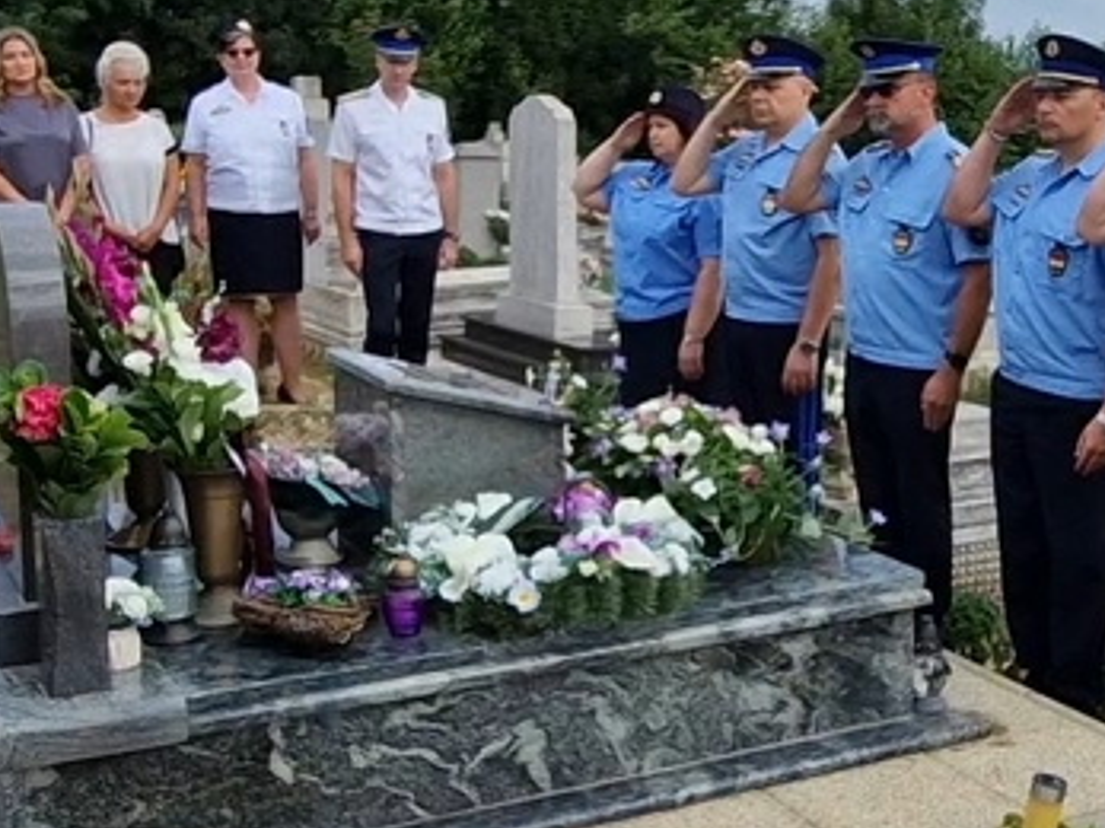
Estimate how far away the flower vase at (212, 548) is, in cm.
356.6
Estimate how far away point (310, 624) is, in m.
3.297
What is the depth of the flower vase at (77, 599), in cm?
305.7
